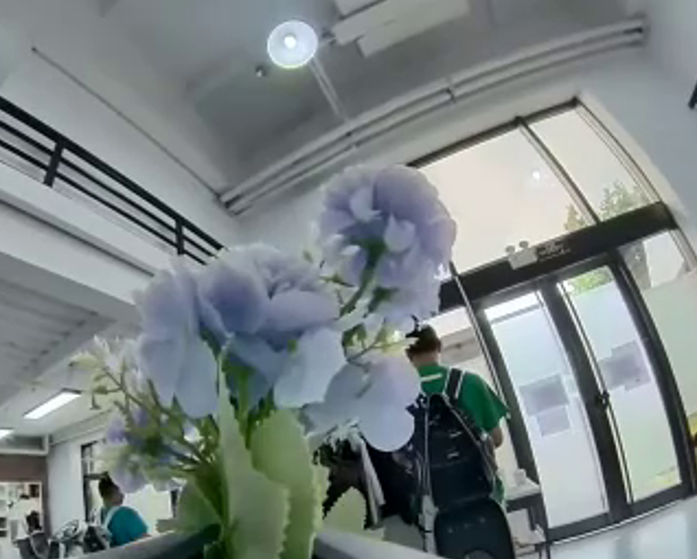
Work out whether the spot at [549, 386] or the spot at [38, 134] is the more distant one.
the spot at [549, 386]
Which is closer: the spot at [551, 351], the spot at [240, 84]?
the spot at [551, 351]
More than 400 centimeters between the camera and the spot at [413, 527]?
nope
